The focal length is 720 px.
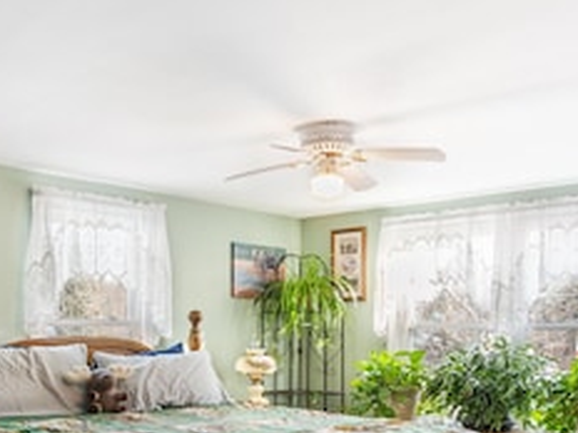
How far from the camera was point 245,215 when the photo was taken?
19.3 feet

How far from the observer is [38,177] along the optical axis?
4376mm

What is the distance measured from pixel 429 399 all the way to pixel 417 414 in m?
0.14

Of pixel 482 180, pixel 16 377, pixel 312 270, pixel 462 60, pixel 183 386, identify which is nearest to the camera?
pixel 462 60

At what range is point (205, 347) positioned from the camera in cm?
542

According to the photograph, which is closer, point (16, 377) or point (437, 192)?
point (16, 377)

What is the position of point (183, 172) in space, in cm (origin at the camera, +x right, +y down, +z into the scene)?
(-68, -26, 454)

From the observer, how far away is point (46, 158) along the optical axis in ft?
13.3

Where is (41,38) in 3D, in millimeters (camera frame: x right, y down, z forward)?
(-850, -599, 2469)

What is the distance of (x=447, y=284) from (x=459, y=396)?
999mm

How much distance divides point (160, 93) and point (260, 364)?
254 cm

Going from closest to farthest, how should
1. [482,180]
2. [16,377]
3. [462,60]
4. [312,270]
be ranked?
[462,60]
[16,377]
[482,180]
[312,270]

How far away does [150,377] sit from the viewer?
407 cm

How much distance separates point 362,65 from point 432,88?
1.38 ft

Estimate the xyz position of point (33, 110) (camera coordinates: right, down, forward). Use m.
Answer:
(-1.15, -0.47, 3.21)

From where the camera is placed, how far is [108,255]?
468cm

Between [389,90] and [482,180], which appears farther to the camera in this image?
[482,180]

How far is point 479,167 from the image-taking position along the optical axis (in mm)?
4629

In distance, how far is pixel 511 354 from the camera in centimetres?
494

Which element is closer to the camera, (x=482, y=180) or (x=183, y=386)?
(x=183, y=386)

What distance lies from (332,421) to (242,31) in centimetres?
219

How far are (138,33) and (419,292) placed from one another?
3717mm

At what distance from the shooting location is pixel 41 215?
14.1ft
